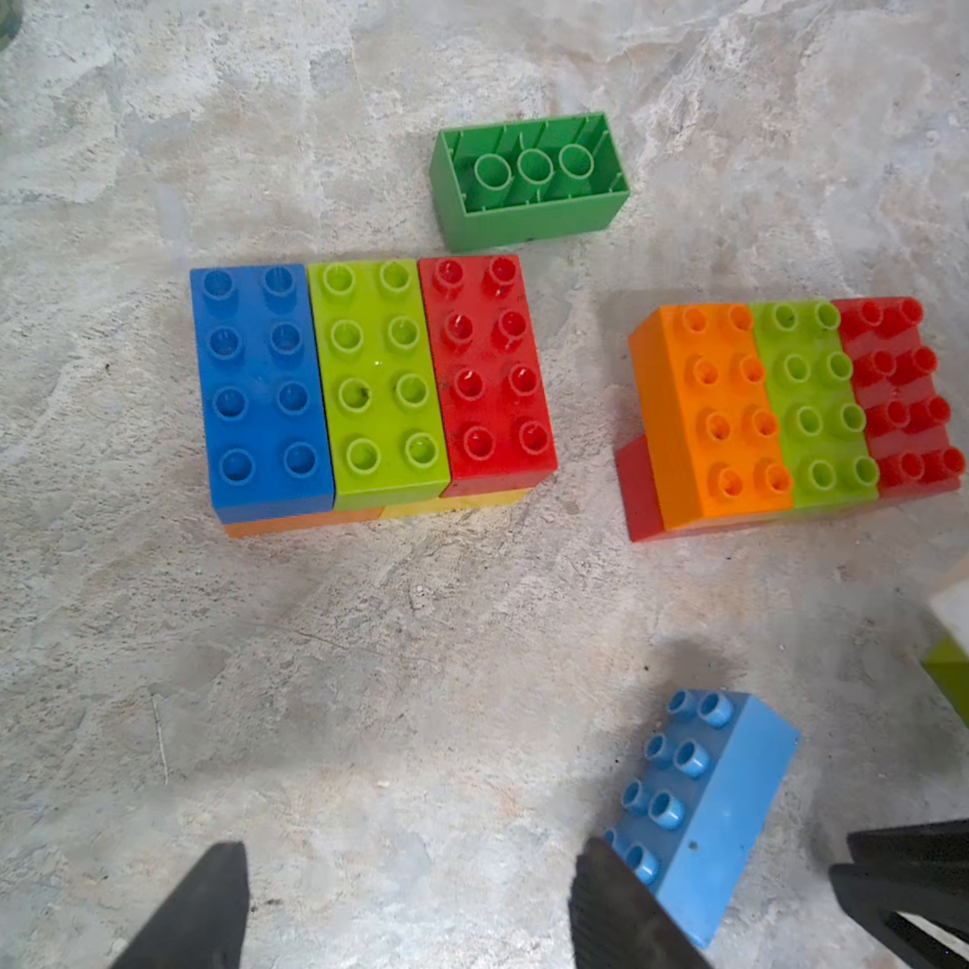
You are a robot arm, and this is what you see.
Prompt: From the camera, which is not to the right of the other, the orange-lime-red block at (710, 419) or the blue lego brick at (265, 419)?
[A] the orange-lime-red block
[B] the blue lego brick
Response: B

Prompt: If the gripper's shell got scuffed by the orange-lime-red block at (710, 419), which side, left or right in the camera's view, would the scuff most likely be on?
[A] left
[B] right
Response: B

